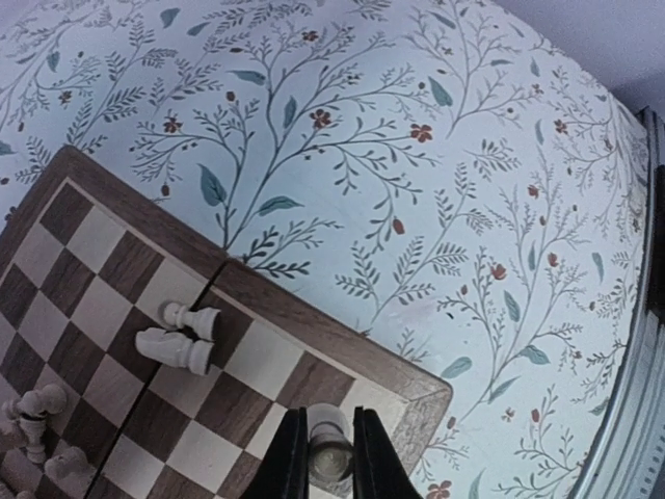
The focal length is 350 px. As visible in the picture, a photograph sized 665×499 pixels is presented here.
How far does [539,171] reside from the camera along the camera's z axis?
0.26 metres

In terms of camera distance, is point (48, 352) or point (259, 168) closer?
point (48, 352)

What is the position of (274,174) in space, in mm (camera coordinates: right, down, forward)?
(-36, -45, 223)

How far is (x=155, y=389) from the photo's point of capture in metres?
0.15

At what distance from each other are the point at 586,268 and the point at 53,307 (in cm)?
37.9

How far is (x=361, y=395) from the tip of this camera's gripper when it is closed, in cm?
8.1

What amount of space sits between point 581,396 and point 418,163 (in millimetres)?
222

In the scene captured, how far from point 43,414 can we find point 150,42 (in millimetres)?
286

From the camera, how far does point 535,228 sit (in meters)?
0.24

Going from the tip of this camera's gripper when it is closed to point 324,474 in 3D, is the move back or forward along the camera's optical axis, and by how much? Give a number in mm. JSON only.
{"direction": "back", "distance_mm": 18}

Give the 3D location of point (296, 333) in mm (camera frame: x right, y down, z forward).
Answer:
(-17, 44, 173)

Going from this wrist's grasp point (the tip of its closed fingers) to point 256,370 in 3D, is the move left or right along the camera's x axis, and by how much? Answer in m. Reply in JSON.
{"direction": "left", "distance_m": 0.037}

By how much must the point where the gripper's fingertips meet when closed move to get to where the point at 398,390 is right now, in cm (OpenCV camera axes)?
(3.5, 2.4, 7.9)

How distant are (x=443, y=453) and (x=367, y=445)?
0.16 metres

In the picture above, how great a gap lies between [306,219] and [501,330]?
149 mm

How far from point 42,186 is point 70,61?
0.478ft

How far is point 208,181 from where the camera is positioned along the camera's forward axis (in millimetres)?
216

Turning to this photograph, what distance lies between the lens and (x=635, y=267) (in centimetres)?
25.3

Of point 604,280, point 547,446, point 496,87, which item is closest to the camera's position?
point 547,446

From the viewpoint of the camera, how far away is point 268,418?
0.16 meters

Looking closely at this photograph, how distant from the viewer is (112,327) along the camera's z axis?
15.9 centimetres

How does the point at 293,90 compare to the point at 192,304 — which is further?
the point at 293,90

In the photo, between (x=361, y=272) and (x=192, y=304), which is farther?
(x=361, y=272)

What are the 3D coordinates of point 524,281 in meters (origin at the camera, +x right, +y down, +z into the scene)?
(0.140, 0.026, 0.229)

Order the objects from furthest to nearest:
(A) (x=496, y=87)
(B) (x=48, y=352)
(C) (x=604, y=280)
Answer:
(A) (x=496, y=87) → (C) (x=604, y=280) → (B) (x=48, y=352)

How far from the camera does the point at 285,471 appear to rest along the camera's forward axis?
0.202 feet

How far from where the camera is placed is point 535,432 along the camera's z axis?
0.20 m
